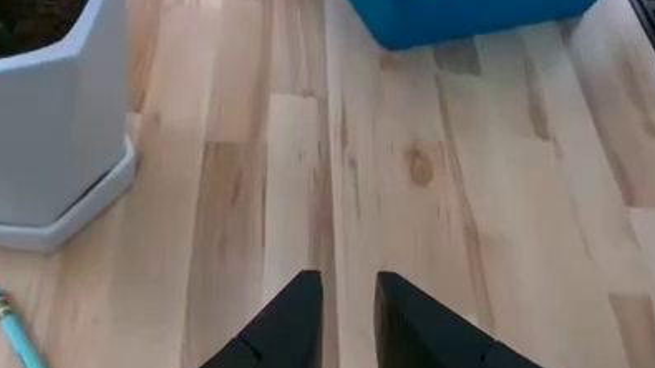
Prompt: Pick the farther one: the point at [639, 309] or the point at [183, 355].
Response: the point at [639, 309]

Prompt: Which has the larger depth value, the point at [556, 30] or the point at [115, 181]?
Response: the point at [556, 30]

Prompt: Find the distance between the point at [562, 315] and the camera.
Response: 13.6 in

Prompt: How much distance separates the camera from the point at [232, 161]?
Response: 14.3 in

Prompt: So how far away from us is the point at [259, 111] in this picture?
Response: 15.5 in

